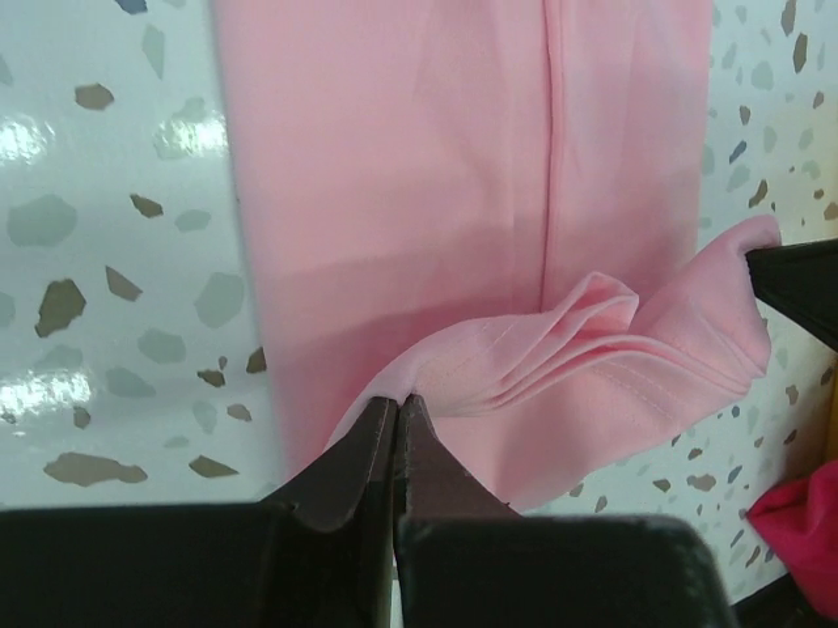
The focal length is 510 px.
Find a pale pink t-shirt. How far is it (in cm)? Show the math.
Position in the image: (432, 196)
Opposite edges: (246, 255), (744, 255)
Size in the image = 744 - 246 = 498 px
Actual size ~ 18.6 cm
Depth = focal length * actual size / size in the image = 510 * 18.6 / 498 = 19.0 cm
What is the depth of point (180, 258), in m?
0.18
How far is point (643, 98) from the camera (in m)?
0.24
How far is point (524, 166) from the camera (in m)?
0.22
